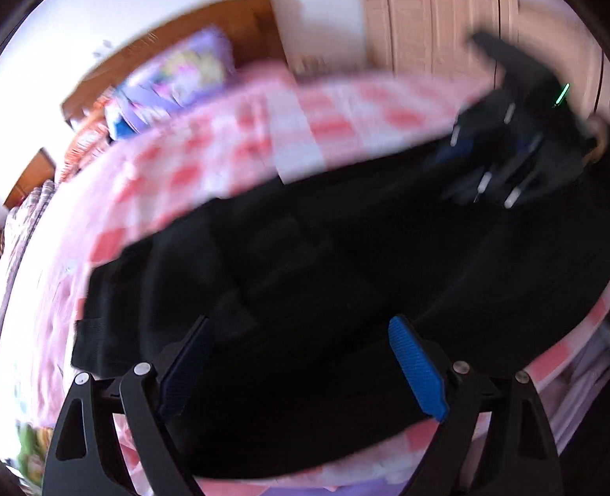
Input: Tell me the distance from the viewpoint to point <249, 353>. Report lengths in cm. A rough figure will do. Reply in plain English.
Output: Point <249, 353> has a depth from the camera of 12 cm.
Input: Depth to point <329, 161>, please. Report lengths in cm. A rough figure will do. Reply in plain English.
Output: Measured from the camera, point <329, 161> is 26 cm away.
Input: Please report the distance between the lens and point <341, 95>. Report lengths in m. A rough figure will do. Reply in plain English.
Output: Point <341, 95> appears at a camera distance of 0.37 m.
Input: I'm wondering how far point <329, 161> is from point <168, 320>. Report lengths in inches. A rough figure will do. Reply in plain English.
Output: The vector from point <168, 320> to point <329, 161> has a length of 9 in.
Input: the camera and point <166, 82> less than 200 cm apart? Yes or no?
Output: yes
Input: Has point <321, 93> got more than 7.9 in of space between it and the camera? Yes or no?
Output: yes
